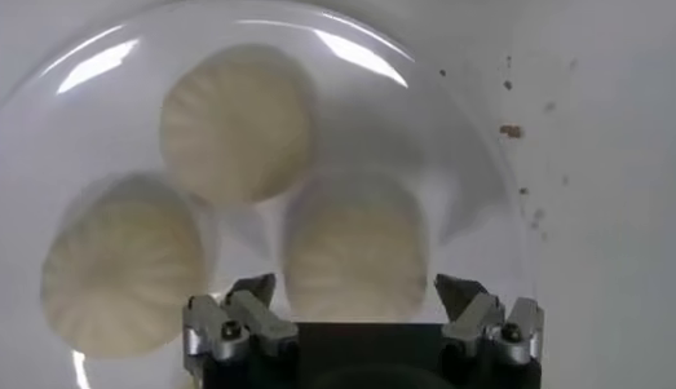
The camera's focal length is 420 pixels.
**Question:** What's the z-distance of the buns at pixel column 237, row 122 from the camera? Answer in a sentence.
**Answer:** The depth is 0.235 m.

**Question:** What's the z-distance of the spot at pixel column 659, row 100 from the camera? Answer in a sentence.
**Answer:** The depth is 0.273 m.

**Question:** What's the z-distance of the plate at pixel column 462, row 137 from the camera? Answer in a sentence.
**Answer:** The depth is 0.256 m.

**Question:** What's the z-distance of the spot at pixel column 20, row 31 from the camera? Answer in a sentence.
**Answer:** The depth is 0.238 m.

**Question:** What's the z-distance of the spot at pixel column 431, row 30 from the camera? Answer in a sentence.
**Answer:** The depth is 0.260 m.

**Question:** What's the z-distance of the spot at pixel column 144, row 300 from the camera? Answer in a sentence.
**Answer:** The depth is 0.226 m.

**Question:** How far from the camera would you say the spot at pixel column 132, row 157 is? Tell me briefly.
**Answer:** About 0.235 m.

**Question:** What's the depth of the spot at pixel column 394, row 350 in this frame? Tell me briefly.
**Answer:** 0.146 m, roughly.

